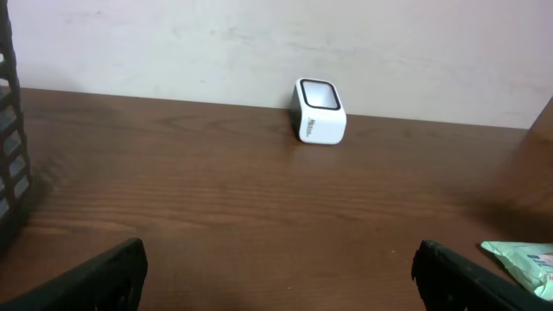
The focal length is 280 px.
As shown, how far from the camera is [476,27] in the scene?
2.085ft

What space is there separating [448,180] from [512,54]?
0.451m

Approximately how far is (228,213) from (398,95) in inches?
21.59

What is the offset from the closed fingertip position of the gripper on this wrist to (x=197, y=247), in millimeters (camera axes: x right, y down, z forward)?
(-84, 61, 196)

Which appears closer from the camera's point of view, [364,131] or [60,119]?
[60,119]

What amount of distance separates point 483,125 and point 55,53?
1.056 meters

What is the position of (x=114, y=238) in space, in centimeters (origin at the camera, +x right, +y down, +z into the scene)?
(-16.6, 8.3, 28.0)

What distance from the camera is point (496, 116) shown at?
808mm

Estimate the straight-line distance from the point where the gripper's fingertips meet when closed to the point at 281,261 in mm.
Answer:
215

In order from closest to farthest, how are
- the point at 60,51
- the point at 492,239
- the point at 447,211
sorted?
the point at 492,239, the point at 447,211, the point at 60,51

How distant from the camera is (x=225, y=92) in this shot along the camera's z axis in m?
0.589

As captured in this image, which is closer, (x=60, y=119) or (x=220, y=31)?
(x=60, y=119)

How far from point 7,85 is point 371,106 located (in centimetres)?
65.0

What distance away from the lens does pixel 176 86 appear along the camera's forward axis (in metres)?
0.560

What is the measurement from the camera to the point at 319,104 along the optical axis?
0.515m

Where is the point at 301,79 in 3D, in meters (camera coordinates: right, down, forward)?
(0.046, -0.152, 0.553)

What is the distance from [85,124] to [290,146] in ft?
1.099

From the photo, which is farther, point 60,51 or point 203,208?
point 60,51

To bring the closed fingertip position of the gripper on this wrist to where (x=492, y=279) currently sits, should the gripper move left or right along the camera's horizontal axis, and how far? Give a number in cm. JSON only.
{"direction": "right", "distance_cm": 5.1}

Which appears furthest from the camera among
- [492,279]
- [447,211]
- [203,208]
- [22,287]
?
[447,211]

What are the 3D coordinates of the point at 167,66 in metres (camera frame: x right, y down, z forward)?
(-0.214, -0.171, 0.536)

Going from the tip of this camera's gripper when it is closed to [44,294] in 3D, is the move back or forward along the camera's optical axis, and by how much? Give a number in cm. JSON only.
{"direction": "back", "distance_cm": 3.5}

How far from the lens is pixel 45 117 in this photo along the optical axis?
0.436 m

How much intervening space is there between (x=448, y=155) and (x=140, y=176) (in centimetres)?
59.9

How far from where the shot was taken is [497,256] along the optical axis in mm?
348

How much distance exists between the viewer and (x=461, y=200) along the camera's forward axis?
0.464m

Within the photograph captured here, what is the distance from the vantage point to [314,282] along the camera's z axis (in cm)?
28.3
